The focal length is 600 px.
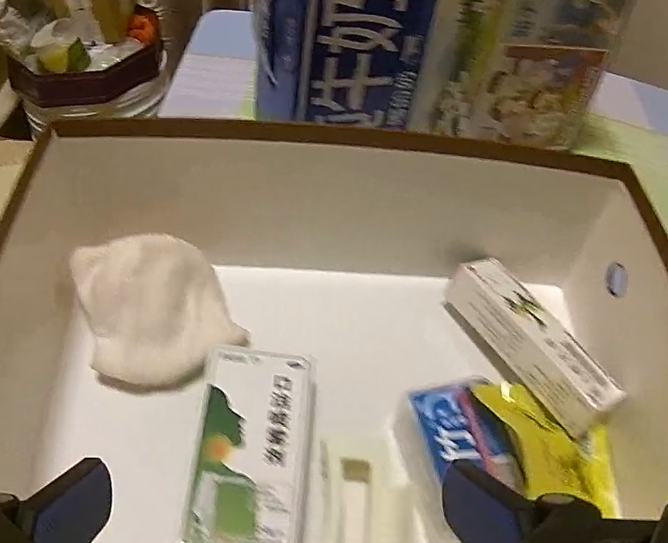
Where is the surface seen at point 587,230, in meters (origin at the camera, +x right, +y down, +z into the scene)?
(0.168, -0.029, 0.372)

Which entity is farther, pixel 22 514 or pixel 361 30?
pixel 361 30

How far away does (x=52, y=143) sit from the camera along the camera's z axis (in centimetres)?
29.6

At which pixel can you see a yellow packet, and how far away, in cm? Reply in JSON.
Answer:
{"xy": [557, 446], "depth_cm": 29.3}

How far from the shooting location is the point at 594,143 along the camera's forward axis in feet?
1.826

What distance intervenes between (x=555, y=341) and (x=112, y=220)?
0.906 feet

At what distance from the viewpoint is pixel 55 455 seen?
0.288m

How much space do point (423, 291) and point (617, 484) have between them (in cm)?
17.8

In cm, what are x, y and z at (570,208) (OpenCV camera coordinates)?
(14.9, -4.1, 35.7)

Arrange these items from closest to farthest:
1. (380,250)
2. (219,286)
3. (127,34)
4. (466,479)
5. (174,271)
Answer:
(466,479) < (174,271) < (219,286) < (380,250) < (127,34)

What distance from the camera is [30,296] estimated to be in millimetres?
276

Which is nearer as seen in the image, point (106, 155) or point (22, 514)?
point (22, 514)

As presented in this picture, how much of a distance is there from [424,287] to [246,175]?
0.144 metres

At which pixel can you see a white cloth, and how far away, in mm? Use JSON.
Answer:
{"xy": [148, 311], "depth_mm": 313}

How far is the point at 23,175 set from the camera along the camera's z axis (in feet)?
0.868

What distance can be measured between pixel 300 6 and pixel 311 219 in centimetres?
13.3

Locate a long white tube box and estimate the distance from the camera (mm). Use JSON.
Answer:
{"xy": [533, 341], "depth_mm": 333}

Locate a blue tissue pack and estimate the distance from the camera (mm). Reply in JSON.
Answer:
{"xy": [441, 439], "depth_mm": 294}

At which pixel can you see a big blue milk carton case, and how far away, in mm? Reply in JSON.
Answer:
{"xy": [437, 13], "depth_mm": 370}

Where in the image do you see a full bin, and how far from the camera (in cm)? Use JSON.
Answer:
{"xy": [83, 46], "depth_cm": 93.8}

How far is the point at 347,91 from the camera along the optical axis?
0.401 metres

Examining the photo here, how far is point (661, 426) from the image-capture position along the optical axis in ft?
0.932

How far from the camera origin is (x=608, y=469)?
1.059 ft
